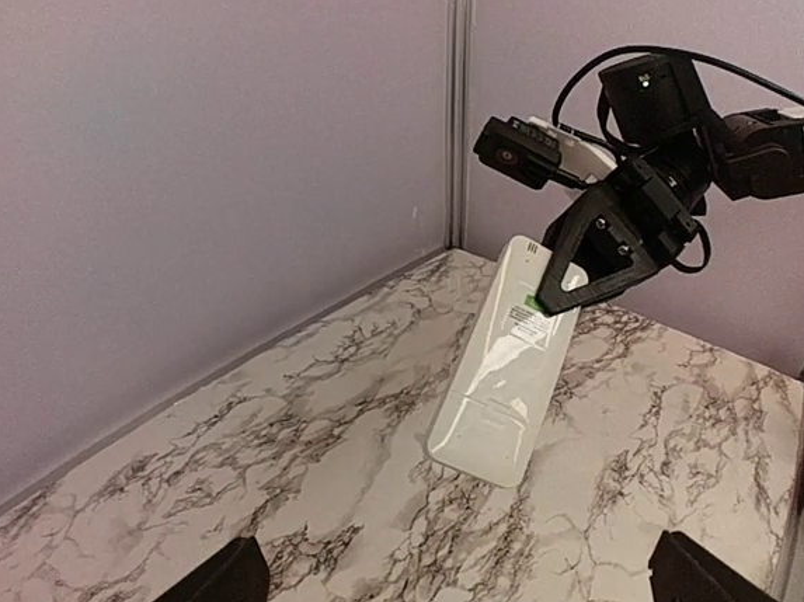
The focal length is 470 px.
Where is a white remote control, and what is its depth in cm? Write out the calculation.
Pixel: (493, 410)
Edges: (467, 344), (556, 378)
Size in pixels = √((556 - 467)² + (378 - 344)²) = 95 px
True size ≈ 5.3 cm
Depth = focal length · true size / size in pixels = 470 · 5.3 / 95 = 26.2 cm
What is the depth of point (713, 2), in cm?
50.1
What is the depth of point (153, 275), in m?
0.520
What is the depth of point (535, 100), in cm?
75.7
